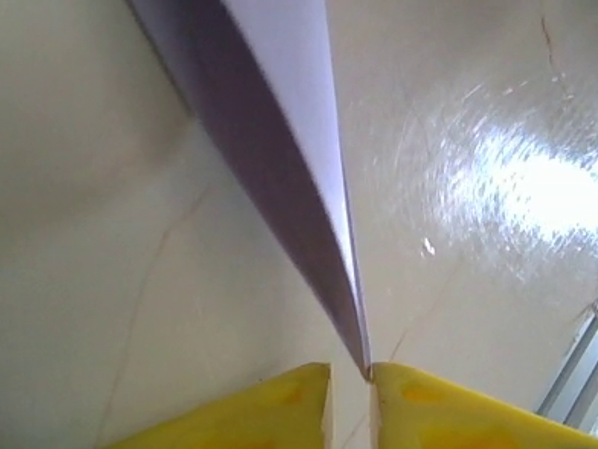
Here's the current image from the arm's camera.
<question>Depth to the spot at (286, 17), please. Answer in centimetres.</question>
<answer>7.6 centimetres</answer>
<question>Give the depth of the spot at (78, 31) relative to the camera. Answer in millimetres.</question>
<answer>65 millimetres</answer>
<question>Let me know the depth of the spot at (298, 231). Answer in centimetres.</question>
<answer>9.0 centimetres</answer>
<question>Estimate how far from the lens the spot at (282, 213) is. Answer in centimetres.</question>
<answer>8.8 centimetres</answer>
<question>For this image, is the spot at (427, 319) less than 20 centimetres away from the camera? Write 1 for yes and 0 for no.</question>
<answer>1</answer>
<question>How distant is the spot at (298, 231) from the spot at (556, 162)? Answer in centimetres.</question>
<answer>10.1 centimetres</answer>
